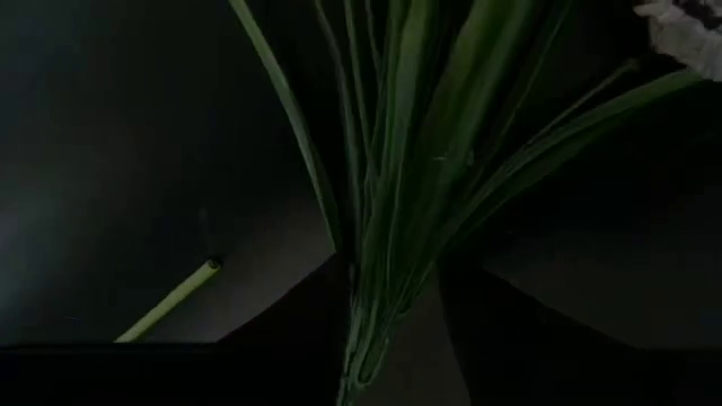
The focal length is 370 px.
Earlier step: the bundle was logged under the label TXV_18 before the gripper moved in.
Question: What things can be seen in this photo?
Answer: A bunch of long green leaves or stems, a thin yellow-green stick-like piece, a pale object at the top right corner, and dark gripper parts along the bottom.

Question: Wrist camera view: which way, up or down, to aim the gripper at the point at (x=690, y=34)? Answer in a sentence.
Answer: Head up to aim at the point at (x=690, y=34).

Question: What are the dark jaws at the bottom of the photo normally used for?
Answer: Gripping and holding objects

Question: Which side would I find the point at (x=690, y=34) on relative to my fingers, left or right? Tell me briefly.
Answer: Right.

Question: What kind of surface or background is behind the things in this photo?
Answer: A dark, dimly lit, plain surface that looks black to grey.

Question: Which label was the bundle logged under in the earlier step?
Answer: The bundle was logged under the label TXV_18.

